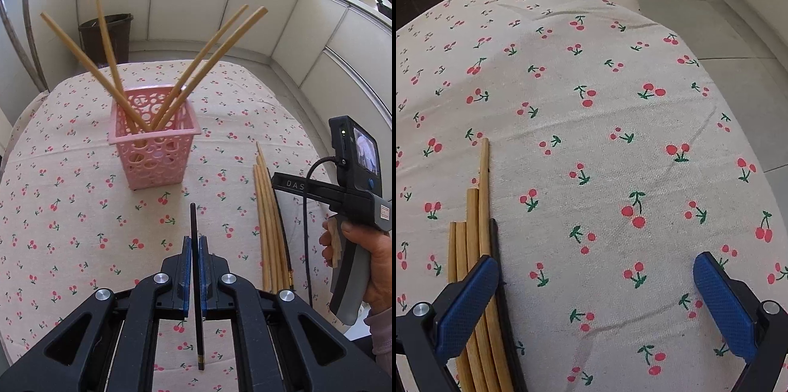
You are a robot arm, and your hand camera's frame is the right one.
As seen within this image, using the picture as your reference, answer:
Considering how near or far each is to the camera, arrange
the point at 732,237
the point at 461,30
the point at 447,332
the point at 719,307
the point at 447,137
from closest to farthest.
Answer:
the point at 447,332 < the point at 719,307 < the point at 732,237 < the point at 447,137 < the point at 461,30

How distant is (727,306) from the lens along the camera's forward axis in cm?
7.7

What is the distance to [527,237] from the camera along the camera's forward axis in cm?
12.2

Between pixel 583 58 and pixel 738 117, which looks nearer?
pixel 583 58

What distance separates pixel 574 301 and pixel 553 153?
78 mm

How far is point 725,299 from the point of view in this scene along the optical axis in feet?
0.260

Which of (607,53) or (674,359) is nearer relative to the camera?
(674,359)

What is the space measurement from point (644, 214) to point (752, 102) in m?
0.493

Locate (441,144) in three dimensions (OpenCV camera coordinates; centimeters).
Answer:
(-10.3, -3.4, 14.2)

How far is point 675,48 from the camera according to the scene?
154 mm

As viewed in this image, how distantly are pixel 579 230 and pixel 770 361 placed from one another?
10.0cm

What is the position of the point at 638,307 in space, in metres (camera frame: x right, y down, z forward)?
(0.022, 0.054, 0.108)

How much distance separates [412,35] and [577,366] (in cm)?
36.9

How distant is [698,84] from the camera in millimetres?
142

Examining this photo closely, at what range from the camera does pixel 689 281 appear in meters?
0.109

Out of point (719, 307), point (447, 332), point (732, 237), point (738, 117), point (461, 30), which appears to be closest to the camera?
point (447, 332)

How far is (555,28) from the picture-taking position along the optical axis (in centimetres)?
15.9

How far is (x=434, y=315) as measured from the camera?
0.065m

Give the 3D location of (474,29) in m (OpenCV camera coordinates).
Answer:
(-0.110, -0.153, 0.171)

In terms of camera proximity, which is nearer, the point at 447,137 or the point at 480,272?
the point at 480,272

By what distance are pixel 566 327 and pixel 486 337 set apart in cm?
4.4

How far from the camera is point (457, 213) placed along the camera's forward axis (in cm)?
12.9

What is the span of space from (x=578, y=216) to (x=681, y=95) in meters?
0.098
